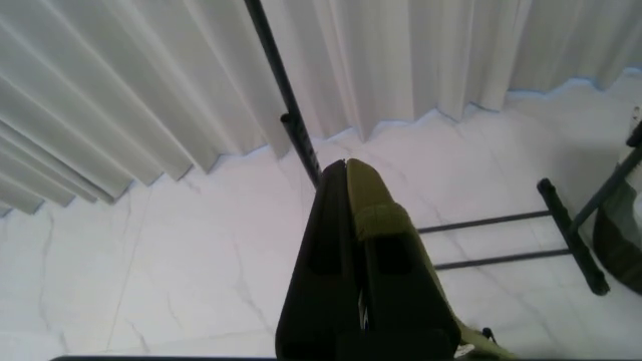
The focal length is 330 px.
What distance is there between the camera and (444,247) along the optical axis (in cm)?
114.3

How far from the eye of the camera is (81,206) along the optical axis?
1.678m

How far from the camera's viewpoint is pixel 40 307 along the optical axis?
1.381m

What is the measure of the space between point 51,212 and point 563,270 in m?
2.314

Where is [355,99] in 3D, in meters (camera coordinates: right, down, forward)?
(0.143, -0.334, 1.322)

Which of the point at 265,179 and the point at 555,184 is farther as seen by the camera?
the point at 265,179

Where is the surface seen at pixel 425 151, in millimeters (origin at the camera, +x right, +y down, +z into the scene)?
(450, -126, 1384)

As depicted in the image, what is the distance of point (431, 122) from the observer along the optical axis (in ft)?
4.792

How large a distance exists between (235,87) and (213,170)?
0.526m

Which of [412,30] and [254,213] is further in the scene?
[254,213]

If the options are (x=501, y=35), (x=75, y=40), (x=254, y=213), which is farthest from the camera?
(x=254, y=213)

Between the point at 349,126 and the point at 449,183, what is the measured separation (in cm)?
52.4

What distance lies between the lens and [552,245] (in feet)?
3.490

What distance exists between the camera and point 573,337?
91.8 centimetres

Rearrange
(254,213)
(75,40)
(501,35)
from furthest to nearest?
1. (254,213)
2. (501,35)
3. (75,40)

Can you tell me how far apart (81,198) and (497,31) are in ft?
6.649

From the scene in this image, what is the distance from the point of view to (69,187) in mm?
1574

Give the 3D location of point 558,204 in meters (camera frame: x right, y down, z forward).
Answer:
(0.818, 0.079, 1.107)

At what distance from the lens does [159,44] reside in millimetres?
1081

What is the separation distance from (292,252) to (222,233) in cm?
34.9

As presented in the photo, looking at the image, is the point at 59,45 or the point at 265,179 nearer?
the point at 59,45

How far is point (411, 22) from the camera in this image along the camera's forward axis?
111.0 centimetres

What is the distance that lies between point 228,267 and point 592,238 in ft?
4.184
